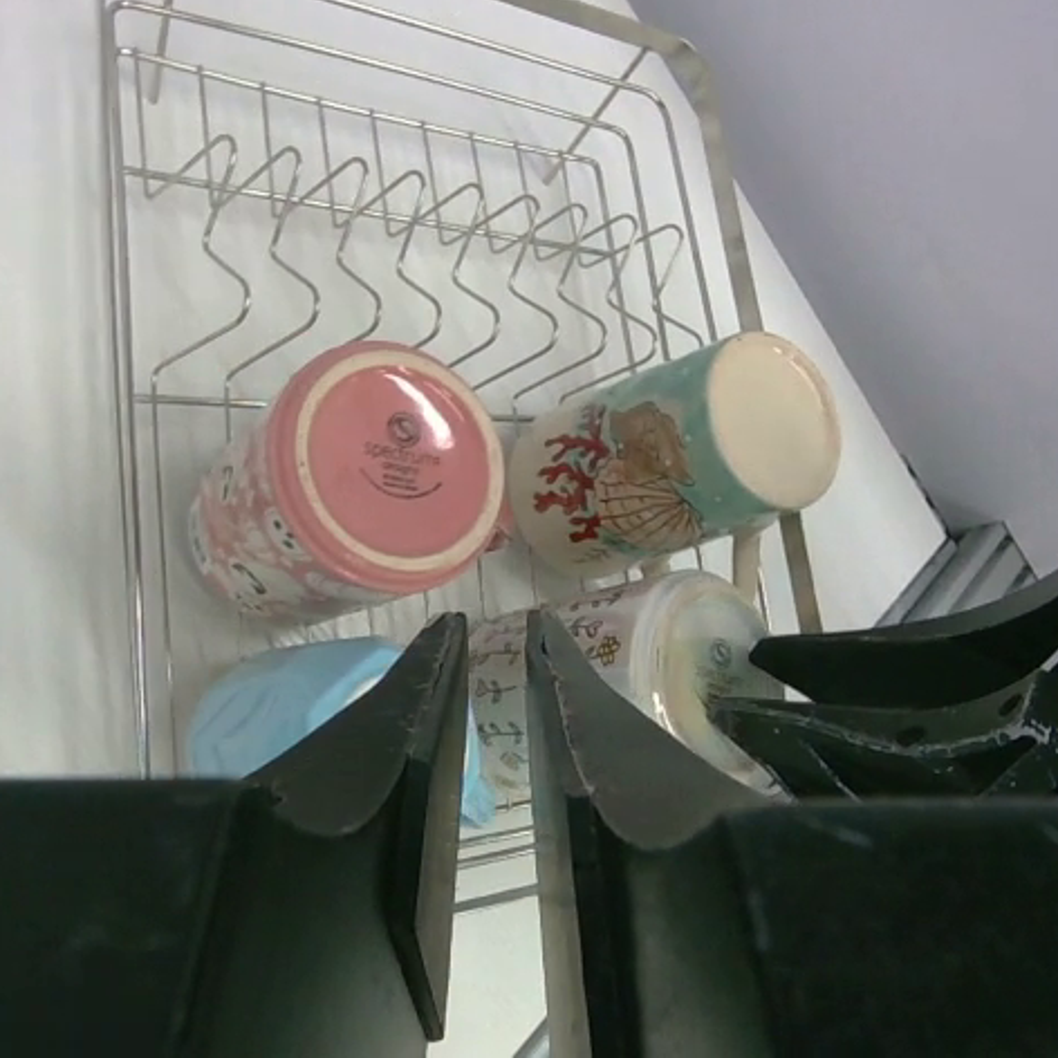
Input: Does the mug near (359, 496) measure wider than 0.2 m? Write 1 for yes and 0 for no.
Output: 0
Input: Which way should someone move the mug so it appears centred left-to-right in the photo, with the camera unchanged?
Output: Right
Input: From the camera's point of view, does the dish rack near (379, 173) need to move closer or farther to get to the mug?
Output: Closer
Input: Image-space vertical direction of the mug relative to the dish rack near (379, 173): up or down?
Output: Down
